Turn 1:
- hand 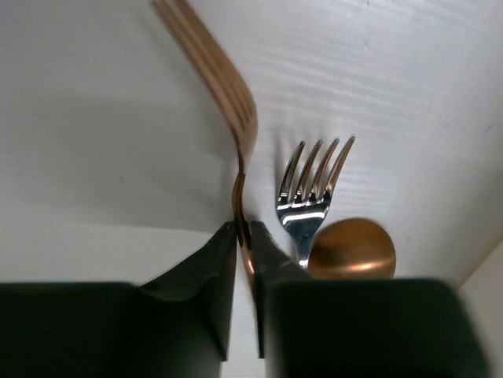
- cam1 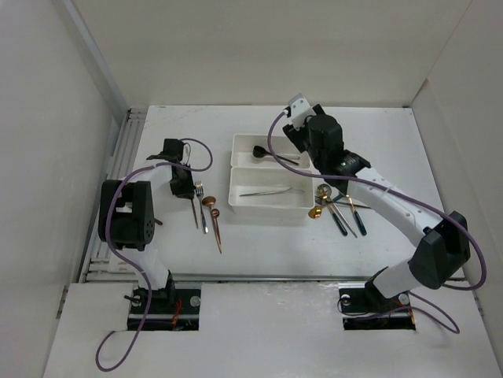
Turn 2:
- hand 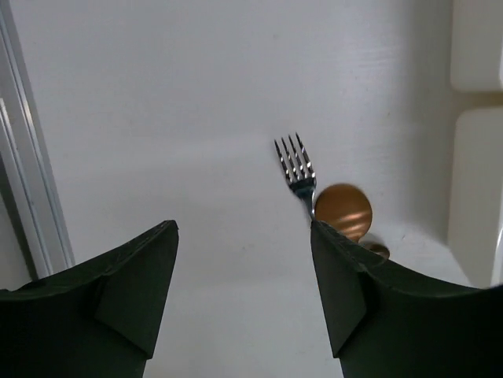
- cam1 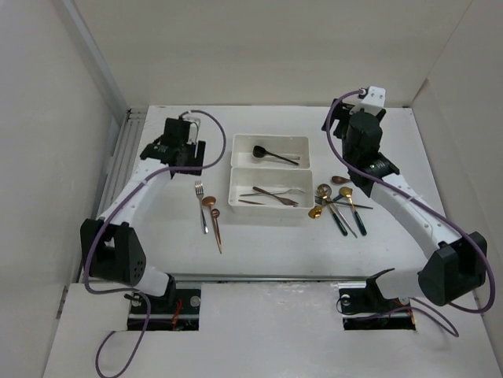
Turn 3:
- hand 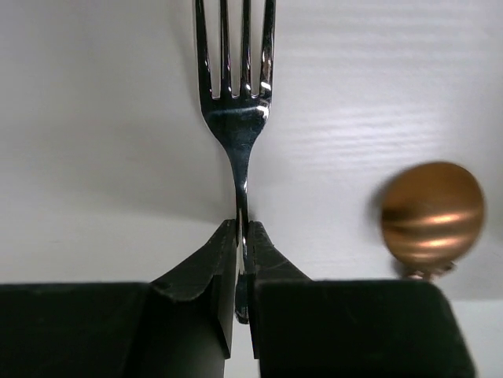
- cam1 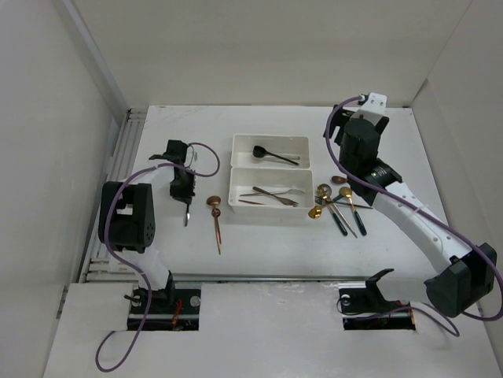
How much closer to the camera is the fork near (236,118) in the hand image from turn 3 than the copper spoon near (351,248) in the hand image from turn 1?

49 mm

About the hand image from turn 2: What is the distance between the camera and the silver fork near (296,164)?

281 mm

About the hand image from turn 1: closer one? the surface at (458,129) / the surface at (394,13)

the surface at (394,13)

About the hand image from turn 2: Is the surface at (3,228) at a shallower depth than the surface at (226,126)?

no

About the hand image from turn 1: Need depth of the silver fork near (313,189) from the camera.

143 mm

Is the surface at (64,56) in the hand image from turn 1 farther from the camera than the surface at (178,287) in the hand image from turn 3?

yes

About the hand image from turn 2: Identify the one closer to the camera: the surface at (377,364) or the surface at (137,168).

the surface at (377,364)

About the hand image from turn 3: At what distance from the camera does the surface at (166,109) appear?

122 mm

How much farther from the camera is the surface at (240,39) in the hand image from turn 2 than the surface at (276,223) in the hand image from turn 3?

108 mm

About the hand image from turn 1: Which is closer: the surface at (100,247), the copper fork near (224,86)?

the copper fork near (224,86)

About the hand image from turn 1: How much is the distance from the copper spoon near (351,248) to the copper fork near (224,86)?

107 mm

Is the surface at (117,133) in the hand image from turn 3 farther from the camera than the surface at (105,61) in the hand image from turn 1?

yes

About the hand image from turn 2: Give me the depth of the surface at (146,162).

307 mm

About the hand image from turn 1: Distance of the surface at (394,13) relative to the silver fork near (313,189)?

75 mm

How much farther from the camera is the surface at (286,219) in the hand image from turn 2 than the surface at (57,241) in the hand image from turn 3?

134 mm

